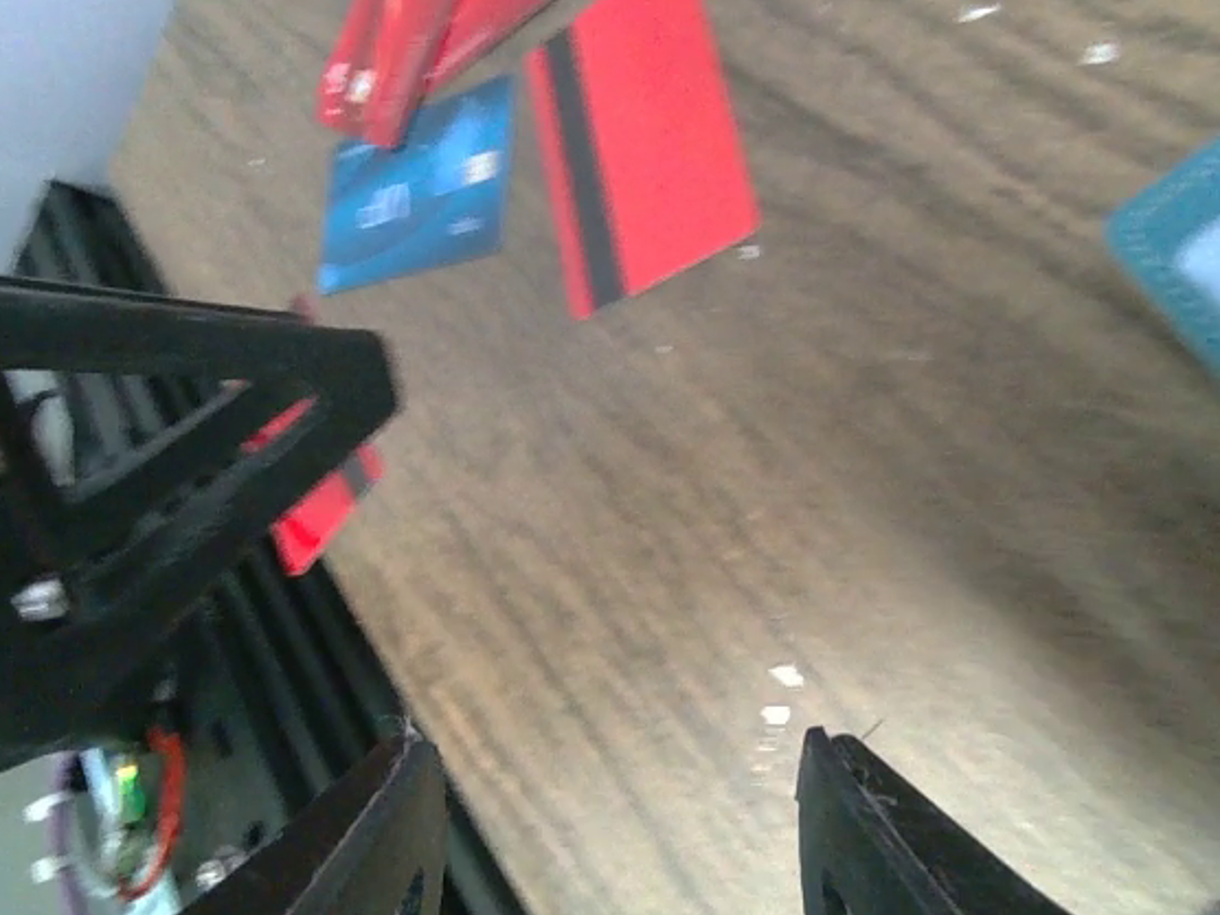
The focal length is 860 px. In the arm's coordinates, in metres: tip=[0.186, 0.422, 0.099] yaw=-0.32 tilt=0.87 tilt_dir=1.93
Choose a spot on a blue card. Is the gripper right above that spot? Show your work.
Blue card: pixel (413, 209)
Spot straight below the gripper: (886, 733)
Gap right in the image ≈ -0.137 m
Gap up in the image ≈ 0.149 m
Image right, in the arm's axes = (cos(yaw), sin(yaw)) = (cos(-0.32), sin(-0.32)) = (0.949, -0.315)
Image up, in the arm's axes = (-sin(yaw), cos(yaw)) = (0.315, 0.949)
Move = gap right × image right + gap up × image up = -0.137 × (0.949, -0.315) + 0.149 × (0.315, 0.949) = (-0.083, 0.185) m
Target = tip + move = (0.186, 0.422) + (-0.083, 0.185) = (0.103, 0.607) m
Distance to move = √((-0.083)² + 0.185²) = 0.203 m
Lined up (within 0.02 m)? 0.203 ≥ 0.02, so no
